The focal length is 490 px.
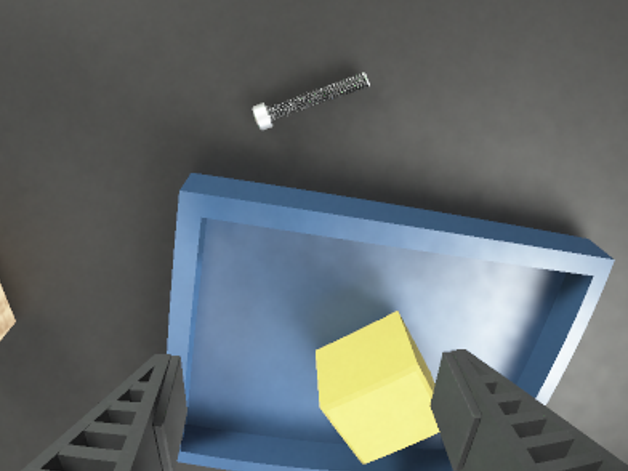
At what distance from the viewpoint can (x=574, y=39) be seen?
0.461 feet

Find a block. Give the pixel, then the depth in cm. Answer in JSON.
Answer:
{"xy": [377, 388], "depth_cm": 14.4}

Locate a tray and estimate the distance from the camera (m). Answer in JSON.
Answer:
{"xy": [342, 293], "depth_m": 0.168}

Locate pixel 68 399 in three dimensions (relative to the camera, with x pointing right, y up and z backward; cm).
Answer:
(-10.6, -7.4, -18.7)

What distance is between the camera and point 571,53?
0.142 metres

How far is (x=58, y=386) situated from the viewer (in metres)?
0.184

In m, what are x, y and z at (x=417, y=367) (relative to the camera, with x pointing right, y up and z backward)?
(0.032, -0.040, -0.142)

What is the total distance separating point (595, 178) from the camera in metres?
0.160

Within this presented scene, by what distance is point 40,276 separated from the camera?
16.3 cm

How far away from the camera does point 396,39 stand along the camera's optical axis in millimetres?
139

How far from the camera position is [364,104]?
0.146 m

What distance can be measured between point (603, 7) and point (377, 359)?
0.468 ft

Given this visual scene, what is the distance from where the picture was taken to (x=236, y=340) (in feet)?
0.570

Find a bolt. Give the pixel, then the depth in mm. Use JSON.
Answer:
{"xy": [308, 100], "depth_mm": 140}
